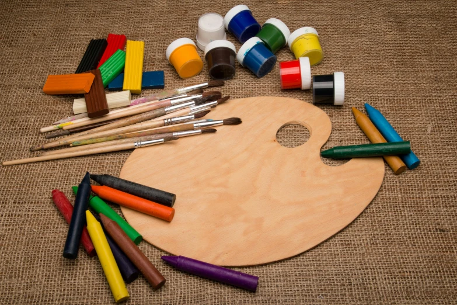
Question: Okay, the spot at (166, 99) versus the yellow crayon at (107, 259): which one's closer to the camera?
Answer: The yellow crayon at (107, 259).

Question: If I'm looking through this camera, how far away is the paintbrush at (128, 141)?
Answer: 69.9 centimeters.

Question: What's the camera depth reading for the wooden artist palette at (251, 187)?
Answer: 67.1 centimeters.

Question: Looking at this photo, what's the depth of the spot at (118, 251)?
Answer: 63.3 centimeters.

